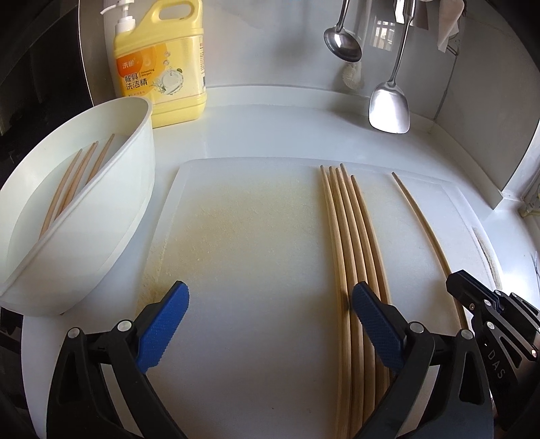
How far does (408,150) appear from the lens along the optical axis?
0.283 m

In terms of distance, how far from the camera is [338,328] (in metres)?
0.109

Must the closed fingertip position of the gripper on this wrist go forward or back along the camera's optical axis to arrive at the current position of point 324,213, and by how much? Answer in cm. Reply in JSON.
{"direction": "forward", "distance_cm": 3.3}

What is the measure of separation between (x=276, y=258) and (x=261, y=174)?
0.287 ft

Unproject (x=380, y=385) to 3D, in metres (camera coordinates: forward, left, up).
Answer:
(0.083, -0.066, -0.095)

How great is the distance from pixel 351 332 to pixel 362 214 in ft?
0.318

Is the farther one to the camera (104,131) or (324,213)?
(104,131)

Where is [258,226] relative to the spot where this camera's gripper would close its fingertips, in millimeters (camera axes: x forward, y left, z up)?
(22, 8, 35)

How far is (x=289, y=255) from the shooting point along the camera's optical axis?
0.455 feet

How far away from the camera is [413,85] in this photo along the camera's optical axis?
29.9 centimetres

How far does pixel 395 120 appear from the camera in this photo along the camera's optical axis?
28.9 cm

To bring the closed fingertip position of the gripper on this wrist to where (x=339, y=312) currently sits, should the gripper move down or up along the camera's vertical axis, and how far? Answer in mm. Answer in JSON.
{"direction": "down", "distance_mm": 19}

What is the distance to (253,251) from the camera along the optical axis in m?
0.139

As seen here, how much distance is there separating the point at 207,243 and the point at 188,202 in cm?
4.6

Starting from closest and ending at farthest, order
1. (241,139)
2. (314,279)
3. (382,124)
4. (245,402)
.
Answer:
(245,402) → (314,279) → (241,139) → (382,124)

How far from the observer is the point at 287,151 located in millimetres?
234

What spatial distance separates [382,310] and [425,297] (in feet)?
0.271

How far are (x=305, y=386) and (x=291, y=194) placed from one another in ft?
0.472

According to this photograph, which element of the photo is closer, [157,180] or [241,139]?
[157,180]

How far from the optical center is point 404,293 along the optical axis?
4.81 inches

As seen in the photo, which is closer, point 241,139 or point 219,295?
point 219,295

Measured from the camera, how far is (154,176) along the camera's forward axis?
17.9 cm

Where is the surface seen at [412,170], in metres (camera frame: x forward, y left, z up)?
(0.242, -0.208, 0.081)

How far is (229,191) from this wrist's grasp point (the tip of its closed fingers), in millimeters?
85

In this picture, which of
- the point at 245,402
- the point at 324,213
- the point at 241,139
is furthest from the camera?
the point at 241,139

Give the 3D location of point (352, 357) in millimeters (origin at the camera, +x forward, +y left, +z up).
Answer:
(97, -49, -77)

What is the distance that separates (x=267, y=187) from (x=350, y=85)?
0.305 metres
